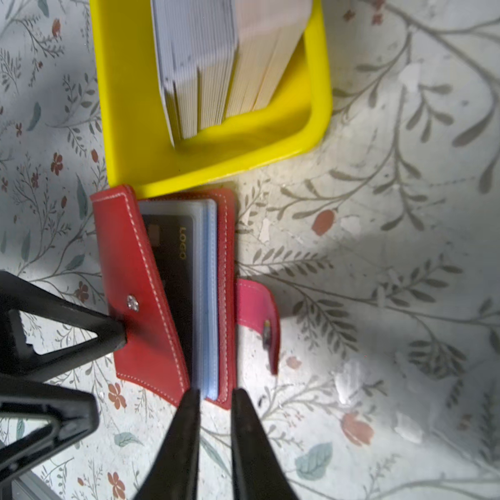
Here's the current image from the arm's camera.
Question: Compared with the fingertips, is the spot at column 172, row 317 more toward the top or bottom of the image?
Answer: Top

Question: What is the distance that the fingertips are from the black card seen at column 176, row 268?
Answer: Around 2.6 inches

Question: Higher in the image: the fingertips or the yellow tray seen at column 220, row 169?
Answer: The yellow tray seen at column 220, row 169

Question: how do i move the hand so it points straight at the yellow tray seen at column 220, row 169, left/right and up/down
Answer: Right by 0.1 inches / up by 2.6 inches

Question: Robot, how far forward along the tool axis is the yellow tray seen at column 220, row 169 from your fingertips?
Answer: Around 1.3 inches

